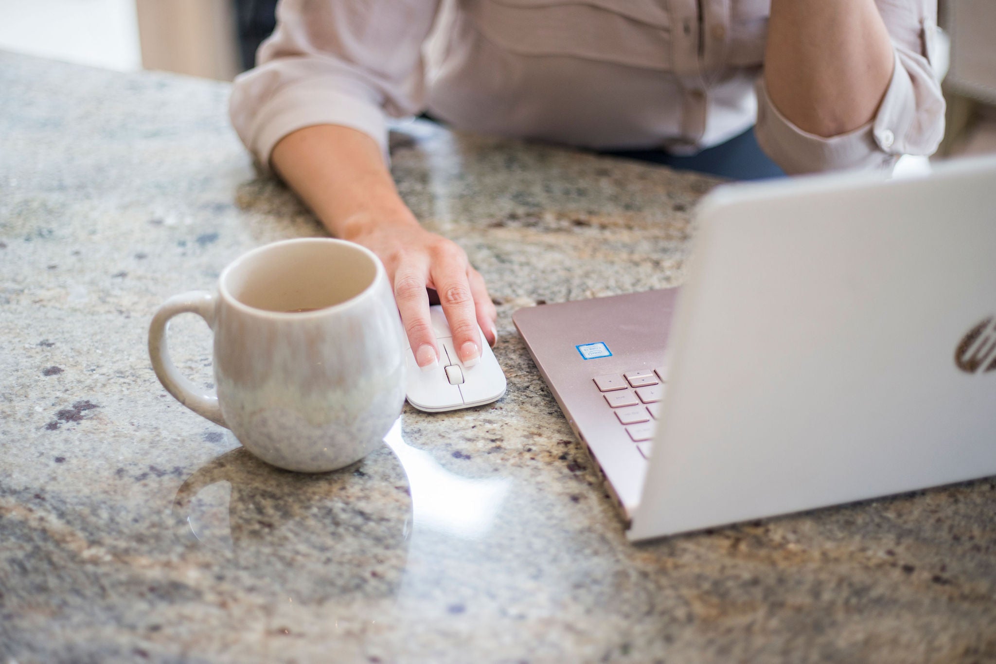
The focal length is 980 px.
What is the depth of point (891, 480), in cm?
50.7
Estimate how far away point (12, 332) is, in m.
0.635
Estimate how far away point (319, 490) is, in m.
0.524
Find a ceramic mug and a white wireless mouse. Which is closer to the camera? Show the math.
Ceramic mug: pixel (296, 353), depth ~ 47.3 cm
White wireless mouse: pixel (453, 374), depth ~ 58.9 cm
Compare the depths: 47.3 < 58.9
Closer: ceramic mug
